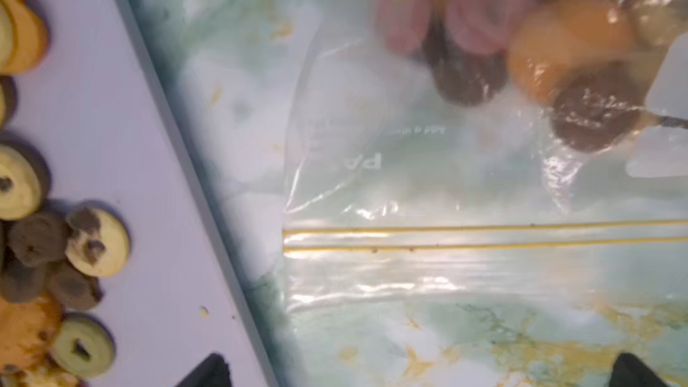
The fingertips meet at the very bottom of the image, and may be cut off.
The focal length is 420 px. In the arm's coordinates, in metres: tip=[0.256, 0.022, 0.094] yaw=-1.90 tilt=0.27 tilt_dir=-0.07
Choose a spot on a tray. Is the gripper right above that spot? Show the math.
Tray: pixel (94, 116)
Spot straight below the gripper: (424, 223)
Offset right in the image ≈ -0.137 m
Offset up in the image ≈ 0.040 m
Image right, in the arm's axes = (cos(yaw), sin(yaw)) = (cos(-1.90), sin(-1.90)) = (-0.323, -0.946)
Image up, in the arm's axes = (-sin(yaw), cos(yaw)) = (0.946, -0.323)
Move = offset right * image right + offset up * image up = -0.137 * (-0.323, -0.946) + 0.040 * (0.946, -0.323) = (0.082, 0.117) m
Target = tip + move = (0.256, 0.022) + (0.082, 0.117) = (0.338, 0.139) m
Length of the move = sqrt(0.082^2 + 0.117^2) = 0.143 m
Lined up (within 0.02 m)? 0.143 >= 0.02, so no
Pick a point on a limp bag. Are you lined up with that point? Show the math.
Limp bag: pixel (543, 92)
Spot straight below the gripper: (424, 223)
Offset right in the image ≈ 0.045 m
Offset up in the image ≈ 0.051 m
Image right, in the arm's axes = (cos(yaw), sin(yaw)) = (cos(-1.90), sin(-1.90)) = (-0.323, -0.946)
Image up, in the arm's axes = (-sin(yaw), cos(yaw)) = (0.946, -0.323)
Move = offset right * image right + offset up * image up = 0.045 * (-0.323, -0.946) + 0.051 * (0.946, -0.323) = (0.034, -0.059) m
Target = tip + move = (0.256, 0.022) + (0.034, -0.059) = (0.290, -0.037) m
Length of the move = sqrt(0.034^2 + (-0.059)^2) = 0.068 m
Lined up (within 0.02 m)? 0.068 >= 0.02, so no
